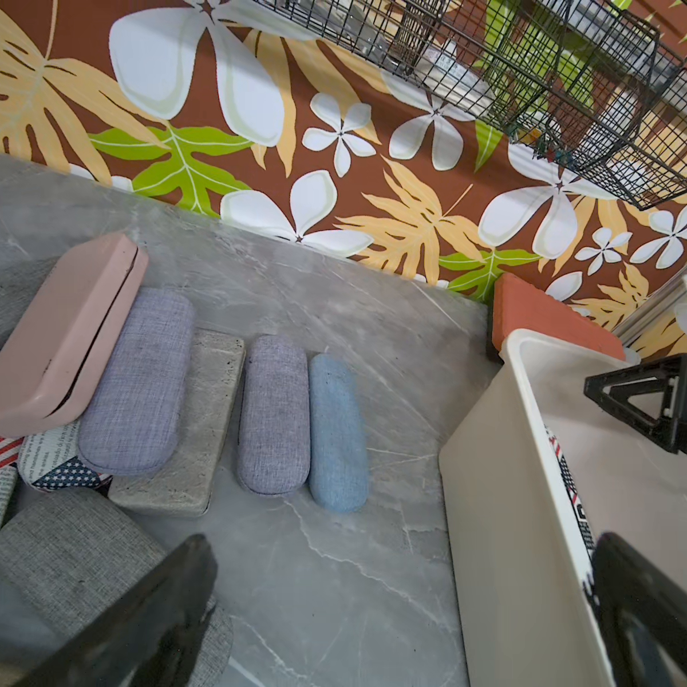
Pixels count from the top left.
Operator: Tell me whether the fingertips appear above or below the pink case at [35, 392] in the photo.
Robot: Below.
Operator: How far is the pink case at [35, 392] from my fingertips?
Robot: Roughly 27.5 cm.
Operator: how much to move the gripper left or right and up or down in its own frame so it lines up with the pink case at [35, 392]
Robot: Left: 23.1 cm, down: 5.0 cm.
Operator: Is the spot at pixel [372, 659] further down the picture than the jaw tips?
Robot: Yes.
